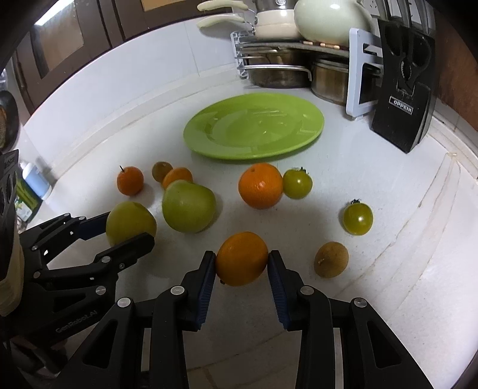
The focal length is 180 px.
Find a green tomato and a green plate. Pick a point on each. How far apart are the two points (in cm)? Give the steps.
Green tomato: at (298, 182), depth ≈ 16.1 cm
Green plate: at (249, 126), depth ≈ 26.8 cm
Gap across the image ≈ 11.0 cm
Depth gap = 26.8 - 16.1 = 10.7 cm
Straight-line distance = sqrt(gap across the image^2 + depth gap^2) = sqrt(11.0^2 + 10.7^2) = 15.3 cm
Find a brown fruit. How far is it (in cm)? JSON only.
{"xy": [331, 261], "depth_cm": 11.3}
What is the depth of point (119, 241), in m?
0.128
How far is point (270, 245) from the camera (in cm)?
15.3
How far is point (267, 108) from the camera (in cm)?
30.3
